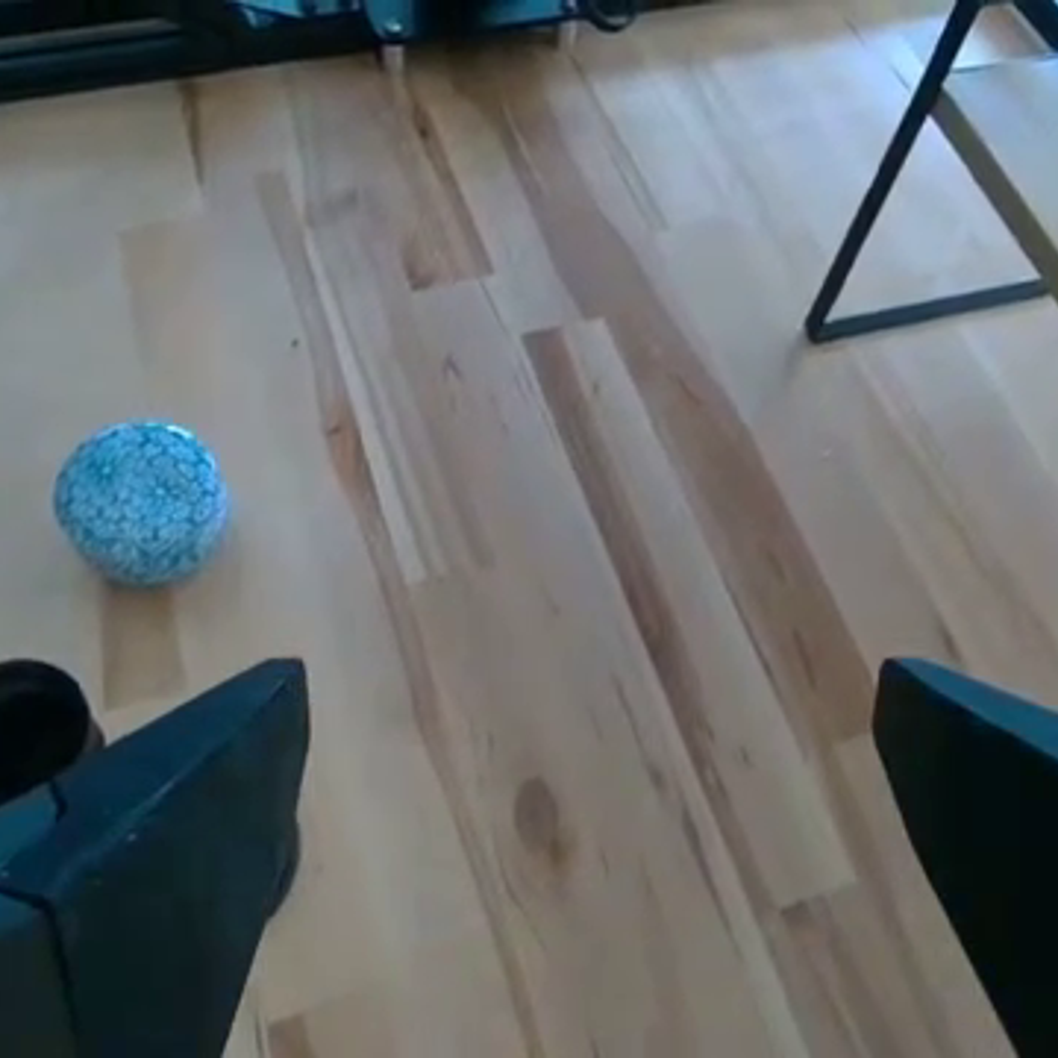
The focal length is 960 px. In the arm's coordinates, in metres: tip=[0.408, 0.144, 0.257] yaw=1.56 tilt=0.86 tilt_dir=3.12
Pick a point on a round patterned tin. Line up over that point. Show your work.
Round patterned tin: at (139, 498)
Where the gripper would land: (539, 937)
Gap right in the image ≈ -0.154 m
Gap up in the image ≈ 0.149 m
Image right, in the arm's axes = (cos(yaw), sin(yaw)) = (cos(1.56), sin(1.56)) = (0.011, 1.000)
Image up, in the arm's axes = (-sin(yaw), cos(yaw)) = (-1.000, 0.011)
Move = gap right × image right + gap up × image up = -0.154 × (0.011, 1.000) + 0.149 × (-1.000, 0.011) = (-0.151, -0.152) m
Target = tip + move = (0.408, 0.144) + (-0.151, -0.152) = (0.257, -0.008) m
Length of the move = √((-0.151)² + (-0.152)²) = 0.214 m
Already lined up (within 0.02 m)? 0.214 ≥ 0.02, so no
